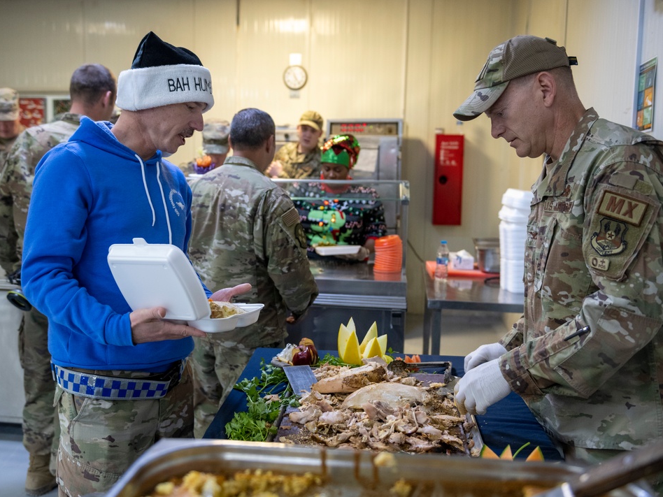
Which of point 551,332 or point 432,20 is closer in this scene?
point 551,332

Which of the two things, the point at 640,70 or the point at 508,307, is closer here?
the point at 640,70

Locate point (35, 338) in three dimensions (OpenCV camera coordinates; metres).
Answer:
(-1.57, 0.48, 2.99)

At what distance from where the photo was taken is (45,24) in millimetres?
7133

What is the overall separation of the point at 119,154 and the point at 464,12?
19.2 feet

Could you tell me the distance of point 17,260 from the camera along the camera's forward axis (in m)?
3.04

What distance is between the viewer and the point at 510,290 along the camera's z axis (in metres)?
3.42

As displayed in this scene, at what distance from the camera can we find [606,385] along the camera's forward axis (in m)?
1.36

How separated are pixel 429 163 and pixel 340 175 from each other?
2678 mm

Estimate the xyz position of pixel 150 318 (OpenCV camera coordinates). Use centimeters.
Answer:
(-44, 17, 138)

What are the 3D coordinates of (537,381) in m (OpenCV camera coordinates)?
(0.49, 0.32, 1.34)

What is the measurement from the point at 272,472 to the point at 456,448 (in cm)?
69

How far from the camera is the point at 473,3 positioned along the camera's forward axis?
642 cm

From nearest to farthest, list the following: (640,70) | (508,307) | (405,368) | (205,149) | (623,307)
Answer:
(623,307) → (405,368) → (640,70) → (508,307) → (205,149)

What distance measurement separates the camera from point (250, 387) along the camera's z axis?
1.77 metres

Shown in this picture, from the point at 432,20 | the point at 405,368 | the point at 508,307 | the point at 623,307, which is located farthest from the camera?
the point at 432,20

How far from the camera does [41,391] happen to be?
3015 millimetres

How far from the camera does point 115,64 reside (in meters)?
7.05

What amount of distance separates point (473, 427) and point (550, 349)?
1.09ft

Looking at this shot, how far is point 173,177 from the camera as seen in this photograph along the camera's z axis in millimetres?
1852

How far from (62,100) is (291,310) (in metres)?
5.74

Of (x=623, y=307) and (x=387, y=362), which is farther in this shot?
(x=387, y=362)

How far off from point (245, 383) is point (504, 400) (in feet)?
2.67
